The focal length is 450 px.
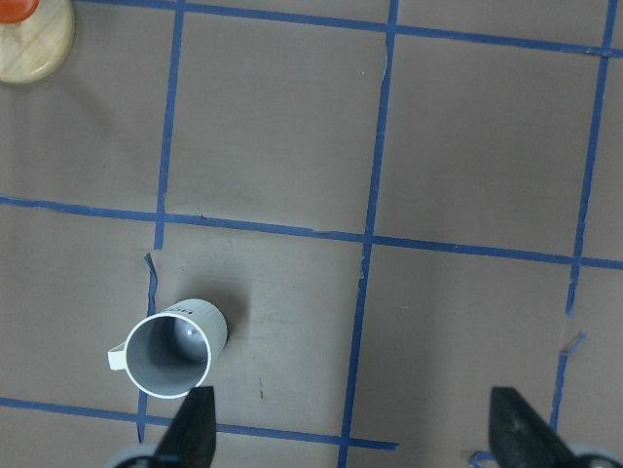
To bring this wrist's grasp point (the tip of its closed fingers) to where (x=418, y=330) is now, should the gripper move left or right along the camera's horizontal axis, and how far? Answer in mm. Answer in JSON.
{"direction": "right", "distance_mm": 107}

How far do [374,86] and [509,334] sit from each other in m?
0.327

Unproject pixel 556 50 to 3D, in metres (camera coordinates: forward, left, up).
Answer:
(0.509, -0.273, 0.207)

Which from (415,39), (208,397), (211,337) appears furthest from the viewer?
(415,39)

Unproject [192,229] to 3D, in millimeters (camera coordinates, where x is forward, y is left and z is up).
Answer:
(522, 143, 4)

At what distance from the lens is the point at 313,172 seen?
1.698 ft

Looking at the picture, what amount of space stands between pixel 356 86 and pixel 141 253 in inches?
12.37

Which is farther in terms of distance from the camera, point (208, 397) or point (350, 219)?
point (350, 219)

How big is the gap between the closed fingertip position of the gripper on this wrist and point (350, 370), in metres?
0.382

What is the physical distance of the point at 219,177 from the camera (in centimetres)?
51.9

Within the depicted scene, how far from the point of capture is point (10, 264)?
525 millimetres

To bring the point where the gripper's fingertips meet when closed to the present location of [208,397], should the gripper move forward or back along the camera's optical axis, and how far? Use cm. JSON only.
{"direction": "back", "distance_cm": 2.2}

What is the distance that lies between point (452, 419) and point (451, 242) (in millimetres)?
209

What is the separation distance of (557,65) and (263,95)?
13.21 inches

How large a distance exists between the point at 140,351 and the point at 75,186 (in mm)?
210

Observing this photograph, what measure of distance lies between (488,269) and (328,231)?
19.0cm

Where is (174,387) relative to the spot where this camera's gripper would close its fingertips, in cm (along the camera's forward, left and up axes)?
(29.4, 15.4, -9.7)

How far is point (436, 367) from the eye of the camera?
52.6cm

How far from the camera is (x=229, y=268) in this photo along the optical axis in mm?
524

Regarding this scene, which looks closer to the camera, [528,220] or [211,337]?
[211,337]

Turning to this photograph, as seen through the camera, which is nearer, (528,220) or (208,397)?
(208,397)

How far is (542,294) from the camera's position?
1.709 feet

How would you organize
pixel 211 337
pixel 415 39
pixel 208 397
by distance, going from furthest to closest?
pixel 415 39 → pixel 211 337 → pixel 208 397

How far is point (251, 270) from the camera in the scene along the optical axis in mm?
523

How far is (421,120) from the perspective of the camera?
51.4 cm

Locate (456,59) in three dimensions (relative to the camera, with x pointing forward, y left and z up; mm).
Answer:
(510, -159, 196)

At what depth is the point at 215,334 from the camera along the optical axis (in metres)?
0.469
